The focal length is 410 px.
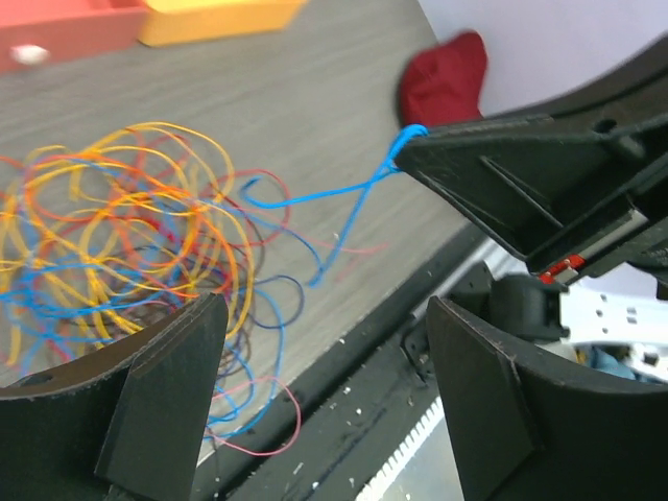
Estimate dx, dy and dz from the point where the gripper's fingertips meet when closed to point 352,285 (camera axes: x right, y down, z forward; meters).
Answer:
(0.023, 0.020, 0.330)

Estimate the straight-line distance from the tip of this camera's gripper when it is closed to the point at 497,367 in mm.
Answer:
74

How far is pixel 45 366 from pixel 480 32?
0.70 metres

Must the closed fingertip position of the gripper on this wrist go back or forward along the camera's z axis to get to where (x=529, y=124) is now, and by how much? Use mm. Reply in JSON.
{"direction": "forward", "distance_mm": 21}

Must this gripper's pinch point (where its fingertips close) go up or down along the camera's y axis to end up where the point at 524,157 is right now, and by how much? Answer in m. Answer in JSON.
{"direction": "up", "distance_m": 0.059}

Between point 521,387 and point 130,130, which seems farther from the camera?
point 130,130

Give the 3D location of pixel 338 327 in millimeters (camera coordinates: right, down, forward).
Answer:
(4, 83, 460)

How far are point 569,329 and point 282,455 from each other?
31.6 centimetres

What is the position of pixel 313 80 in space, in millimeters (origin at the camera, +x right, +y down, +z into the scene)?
(-26, -208, 494)

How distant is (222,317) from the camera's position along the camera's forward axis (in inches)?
5.60

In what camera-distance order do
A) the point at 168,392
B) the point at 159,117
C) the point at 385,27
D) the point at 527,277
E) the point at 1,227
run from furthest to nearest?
the point at 385,27 → the point at 527,277 → the point at 159,117 → the point at 1,227 → the point at 168,392

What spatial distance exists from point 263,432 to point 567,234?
333 mm

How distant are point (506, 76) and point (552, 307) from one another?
0.40m

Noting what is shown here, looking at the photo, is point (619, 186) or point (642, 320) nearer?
point (619, 186)

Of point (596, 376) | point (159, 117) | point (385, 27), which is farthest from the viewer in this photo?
point (385, 27)

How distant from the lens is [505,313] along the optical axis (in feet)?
1.44

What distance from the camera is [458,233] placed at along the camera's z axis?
59.5 centimetres

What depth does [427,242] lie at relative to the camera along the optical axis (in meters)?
0.56

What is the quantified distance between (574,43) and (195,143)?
524 mm

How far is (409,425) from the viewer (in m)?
0.49

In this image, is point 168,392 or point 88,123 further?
point 88,123

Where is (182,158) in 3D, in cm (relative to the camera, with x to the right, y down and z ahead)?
(-14.7, -9.1, 39.4)

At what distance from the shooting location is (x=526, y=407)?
2.87 inches

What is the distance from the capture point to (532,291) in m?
0.43

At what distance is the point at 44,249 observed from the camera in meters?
0.32

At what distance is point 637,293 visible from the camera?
67.3cm

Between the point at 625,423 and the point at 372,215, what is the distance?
467 millimetres
